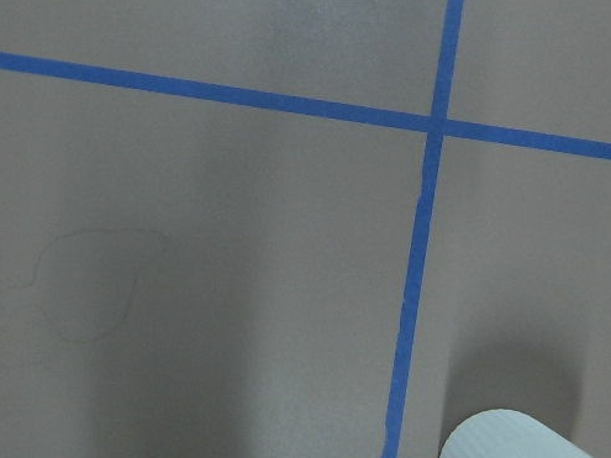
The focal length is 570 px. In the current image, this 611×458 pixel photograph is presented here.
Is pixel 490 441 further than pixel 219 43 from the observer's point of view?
No

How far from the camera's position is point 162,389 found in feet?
1.120

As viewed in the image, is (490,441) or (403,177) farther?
(403,177)

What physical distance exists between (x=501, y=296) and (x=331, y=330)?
10.6cm

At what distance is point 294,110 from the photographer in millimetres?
346

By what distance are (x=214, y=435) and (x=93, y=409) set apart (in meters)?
0.074

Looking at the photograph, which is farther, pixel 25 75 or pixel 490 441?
pixel 25 75

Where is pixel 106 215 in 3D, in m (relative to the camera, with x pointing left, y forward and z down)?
(0.119, 0.343, -0.008)

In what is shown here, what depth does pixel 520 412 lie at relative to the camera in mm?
344

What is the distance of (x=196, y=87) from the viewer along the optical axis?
0.345 metres

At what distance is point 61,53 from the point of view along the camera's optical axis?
0.344 m

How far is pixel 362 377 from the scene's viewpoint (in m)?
0.344

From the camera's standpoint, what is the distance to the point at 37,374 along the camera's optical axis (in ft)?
1.117

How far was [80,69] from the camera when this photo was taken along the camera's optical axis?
1.126ft

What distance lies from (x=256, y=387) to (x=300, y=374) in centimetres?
2.8

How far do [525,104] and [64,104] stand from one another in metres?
0.278

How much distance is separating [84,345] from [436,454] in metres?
0.222

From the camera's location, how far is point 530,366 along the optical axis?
0.345 metres

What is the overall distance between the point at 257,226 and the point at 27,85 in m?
0.161

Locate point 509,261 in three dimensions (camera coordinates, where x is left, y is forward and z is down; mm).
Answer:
(-124, 346, 20)

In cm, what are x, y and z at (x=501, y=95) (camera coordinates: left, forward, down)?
(-11.9, 34.8, -8.1)
